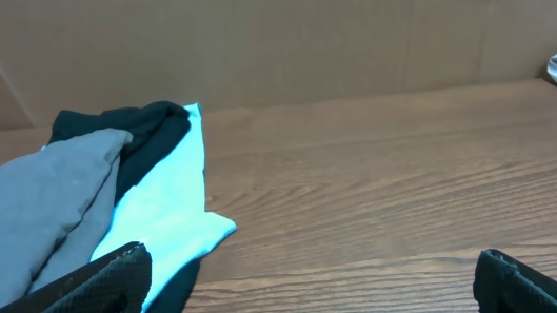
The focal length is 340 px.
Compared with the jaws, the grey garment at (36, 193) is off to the left.
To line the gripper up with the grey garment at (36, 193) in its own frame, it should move 28.8 cm left and 13.0 cm down.
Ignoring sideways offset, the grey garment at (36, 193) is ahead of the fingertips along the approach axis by 21.8 cm.
